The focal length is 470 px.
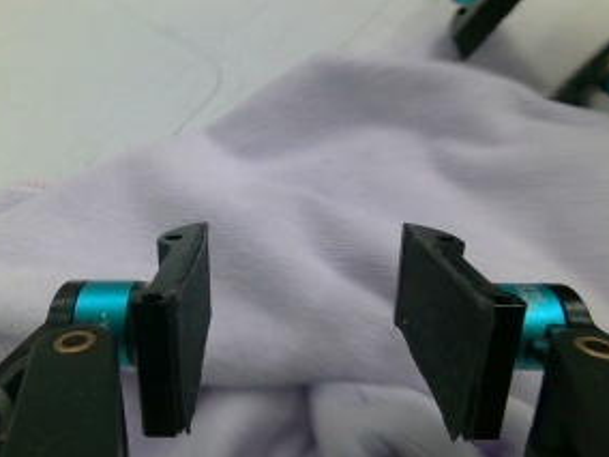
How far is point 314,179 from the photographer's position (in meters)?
0.21

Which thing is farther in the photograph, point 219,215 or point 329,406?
point 219,215

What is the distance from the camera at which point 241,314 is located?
0.17 meters

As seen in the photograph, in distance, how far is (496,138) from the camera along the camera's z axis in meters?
0.23

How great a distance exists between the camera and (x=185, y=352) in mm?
77

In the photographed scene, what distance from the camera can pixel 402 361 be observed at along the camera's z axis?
15.9 centimetres

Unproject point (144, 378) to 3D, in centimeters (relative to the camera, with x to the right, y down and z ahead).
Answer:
(-2.6, 2.4, 7.2)

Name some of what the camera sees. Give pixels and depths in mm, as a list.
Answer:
- cloth (406, 161): 221 mm

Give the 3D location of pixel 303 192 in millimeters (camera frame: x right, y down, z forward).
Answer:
(-1, -15, 199)

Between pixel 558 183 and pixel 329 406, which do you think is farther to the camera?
pixel 558 183

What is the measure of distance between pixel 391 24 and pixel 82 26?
0.19m

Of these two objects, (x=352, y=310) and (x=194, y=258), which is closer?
(x=194, y=258)

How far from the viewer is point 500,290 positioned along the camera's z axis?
7.8 cm

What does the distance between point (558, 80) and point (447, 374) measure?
0.27m

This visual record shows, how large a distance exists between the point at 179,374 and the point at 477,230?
0.17 metres

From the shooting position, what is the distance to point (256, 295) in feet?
0.56

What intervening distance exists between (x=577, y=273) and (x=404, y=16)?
200 mm

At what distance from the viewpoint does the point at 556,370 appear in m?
0.07
